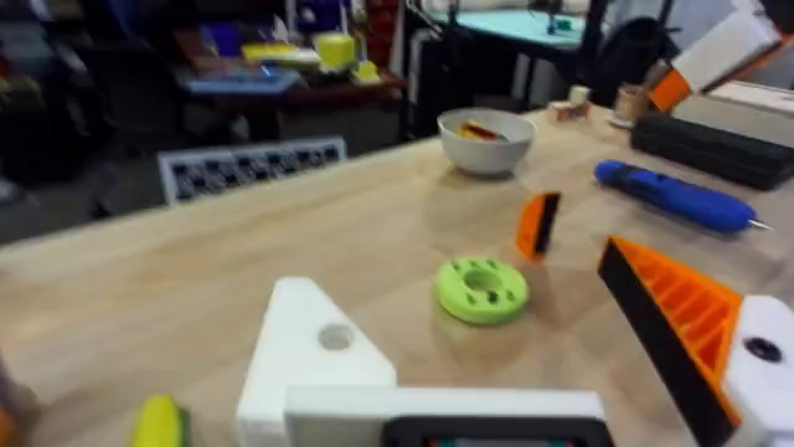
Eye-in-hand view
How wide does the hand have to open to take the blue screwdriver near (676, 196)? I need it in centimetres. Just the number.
4.7

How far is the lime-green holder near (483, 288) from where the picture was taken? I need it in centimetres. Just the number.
46.3

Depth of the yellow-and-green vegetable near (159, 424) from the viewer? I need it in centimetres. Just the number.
29.7

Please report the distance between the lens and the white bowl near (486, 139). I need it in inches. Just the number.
27.8

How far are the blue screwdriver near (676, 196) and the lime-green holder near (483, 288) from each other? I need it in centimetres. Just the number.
32.6

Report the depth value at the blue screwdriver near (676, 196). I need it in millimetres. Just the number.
594

